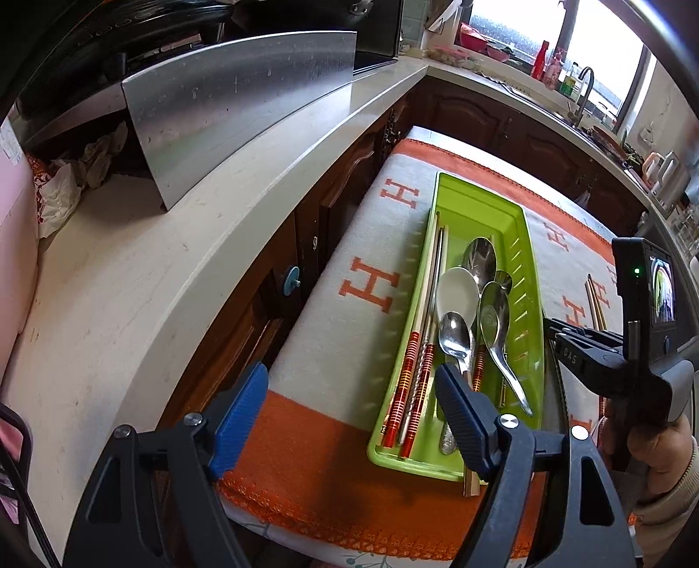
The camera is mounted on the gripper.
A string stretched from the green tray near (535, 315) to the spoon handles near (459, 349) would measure 78 millimetres.
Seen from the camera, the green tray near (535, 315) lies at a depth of 189 millimetres.
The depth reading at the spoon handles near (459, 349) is 196 millimetres.
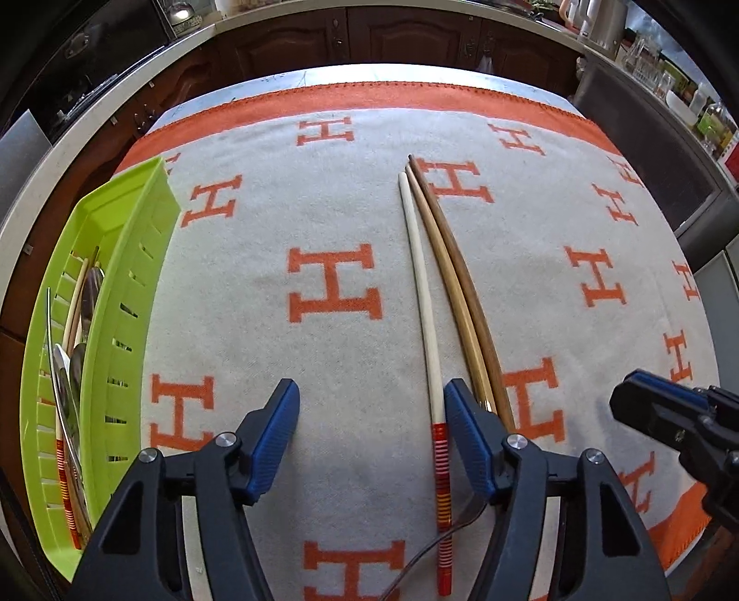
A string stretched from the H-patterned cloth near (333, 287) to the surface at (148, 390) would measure 125 millimetres.
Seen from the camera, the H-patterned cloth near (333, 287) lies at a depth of 145 millimetres.
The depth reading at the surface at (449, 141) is 194 millimetres.
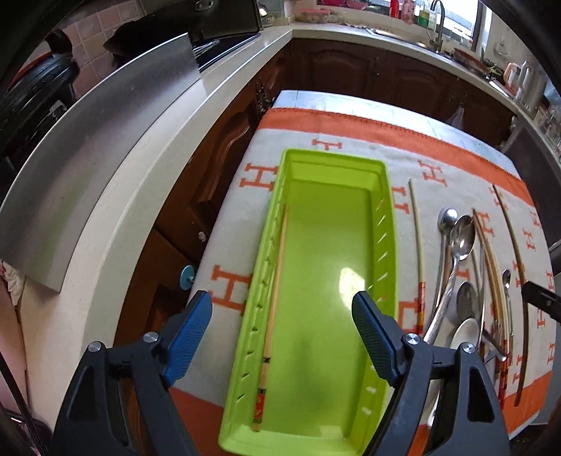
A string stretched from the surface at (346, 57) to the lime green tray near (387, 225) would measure 780 millimetres.
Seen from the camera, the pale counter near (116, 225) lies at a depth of 135 millimetres.
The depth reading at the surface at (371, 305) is 95 millimetres.
